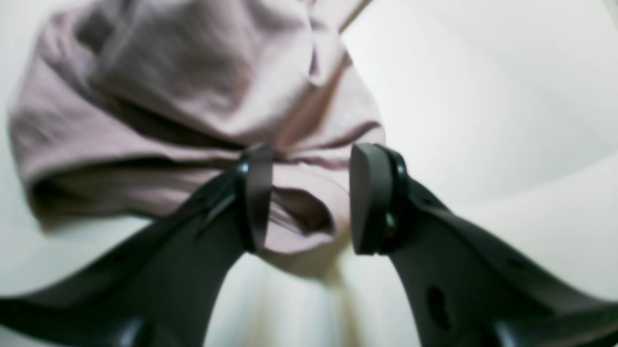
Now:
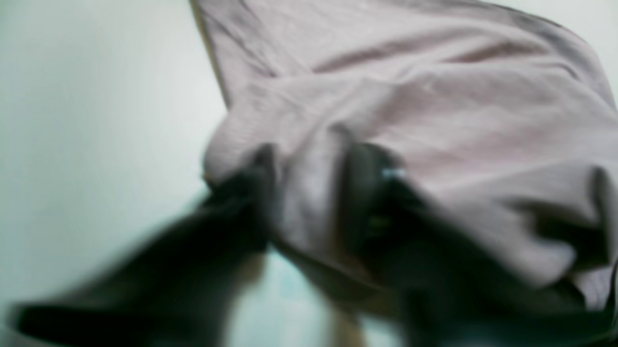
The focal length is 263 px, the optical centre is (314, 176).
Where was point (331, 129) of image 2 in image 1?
out of view
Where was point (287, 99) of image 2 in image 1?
out of view
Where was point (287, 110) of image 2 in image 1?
out of view
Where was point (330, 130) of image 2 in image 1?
out of view
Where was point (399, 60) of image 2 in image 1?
out of view
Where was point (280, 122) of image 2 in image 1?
out of view
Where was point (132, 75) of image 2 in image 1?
out of view
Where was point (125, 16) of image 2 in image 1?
out of view
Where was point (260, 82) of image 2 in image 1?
out of view
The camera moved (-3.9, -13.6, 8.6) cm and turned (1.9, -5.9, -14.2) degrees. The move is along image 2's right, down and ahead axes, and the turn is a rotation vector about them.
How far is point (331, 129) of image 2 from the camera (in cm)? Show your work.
In image 1: out of view, so can't triangulate
Depth by eye ≈ 12.6 cm
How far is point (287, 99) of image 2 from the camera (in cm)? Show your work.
In image 1: out of view, so can't triangulate
Depth by eye ≈ 13.2 cm
